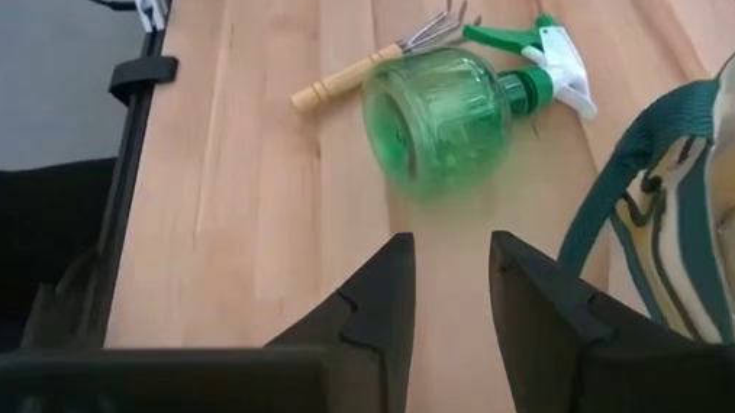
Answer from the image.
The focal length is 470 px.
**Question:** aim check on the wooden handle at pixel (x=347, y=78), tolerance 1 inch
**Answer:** No.

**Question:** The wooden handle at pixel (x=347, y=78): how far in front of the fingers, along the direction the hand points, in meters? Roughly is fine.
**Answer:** Around 0.26 meters to go.

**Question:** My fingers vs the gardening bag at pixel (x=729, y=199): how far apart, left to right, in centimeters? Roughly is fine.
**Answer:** About 16 centimeters to the right.

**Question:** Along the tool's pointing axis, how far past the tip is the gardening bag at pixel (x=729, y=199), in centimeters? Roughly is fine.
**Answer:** The gardening bag at pixel (x=729, y=199): 14 centimeters.

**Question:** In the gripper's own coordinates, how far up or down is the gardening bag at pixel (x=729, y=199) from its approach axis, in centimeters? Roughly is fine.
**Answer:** Move 5 centimeters down.

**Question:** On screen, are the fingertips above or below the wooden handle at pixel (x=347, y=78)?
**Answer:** The fingertips appear below the wooden handle at pixel (x=347, y=78) in the image.

